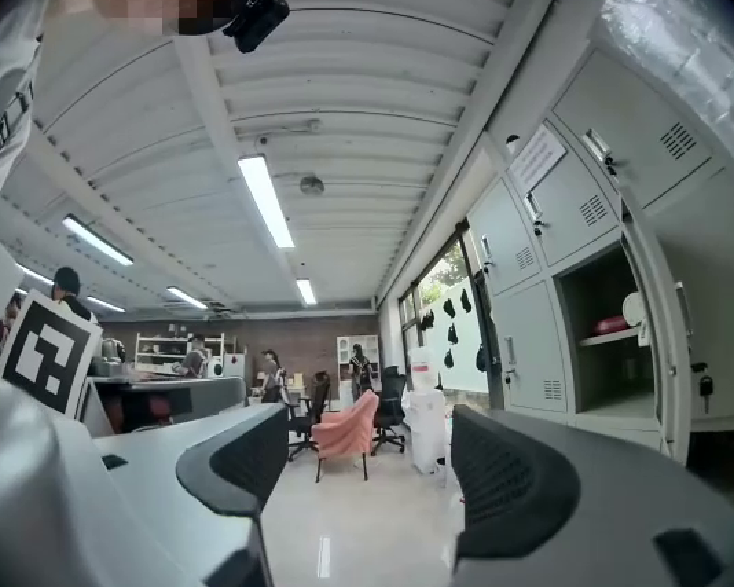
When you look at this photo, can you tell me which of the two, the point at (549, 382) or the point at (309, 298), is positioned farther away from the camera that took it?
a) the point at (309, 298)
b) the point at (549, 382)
a
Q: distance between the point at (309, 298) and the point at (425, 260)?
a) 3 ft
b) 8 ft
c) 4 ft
b
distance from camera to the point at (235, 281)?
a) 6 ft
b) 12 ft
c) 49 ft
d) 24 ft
b
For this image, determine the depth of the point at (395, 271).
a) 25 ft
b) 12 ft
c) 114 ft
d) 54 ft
b
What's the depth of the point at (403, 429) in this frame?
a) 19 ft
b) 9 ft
b
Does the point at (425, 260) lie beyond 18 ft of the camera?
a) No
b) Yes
a
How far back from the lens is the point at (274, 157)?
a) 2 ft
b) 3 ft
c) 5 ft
c
